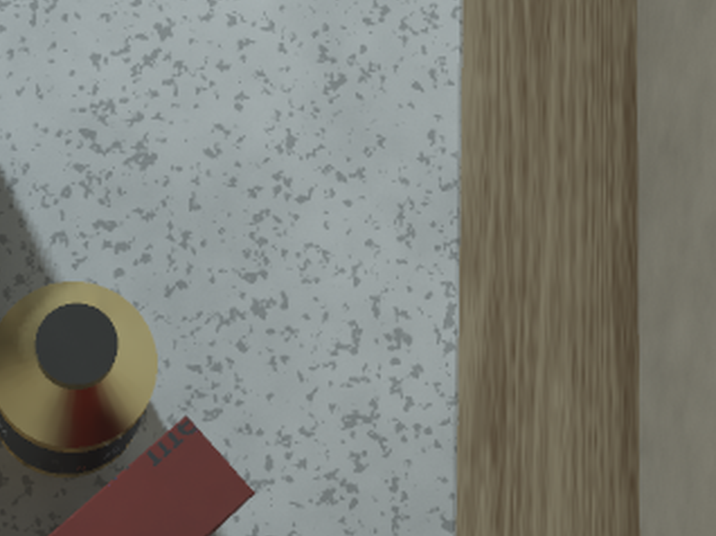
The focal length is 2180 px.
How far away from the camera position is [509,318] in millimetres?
1675

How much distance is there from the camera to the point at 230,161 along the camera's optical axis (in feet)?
3.174

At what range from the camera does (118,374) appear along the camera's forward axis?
81.2 cm

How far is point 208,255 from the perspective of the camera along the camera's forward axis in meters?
0.957

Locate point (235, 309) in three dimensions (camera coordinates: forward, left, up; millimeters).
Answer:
(954, 54, -18)

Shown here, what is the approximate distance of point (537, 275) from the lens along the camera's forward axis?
1686 millimetres

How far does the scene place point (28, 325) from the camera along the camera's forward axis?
2.674 ft

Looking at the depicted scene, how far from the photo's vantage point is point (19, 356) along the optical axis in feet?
2.663

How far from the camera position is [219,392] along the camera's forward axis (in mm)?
946

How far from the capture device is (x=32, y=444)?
84.4 cm

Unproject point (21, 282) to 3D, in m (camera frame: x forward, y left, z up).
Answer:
(0.942, 0.146, -0.006)
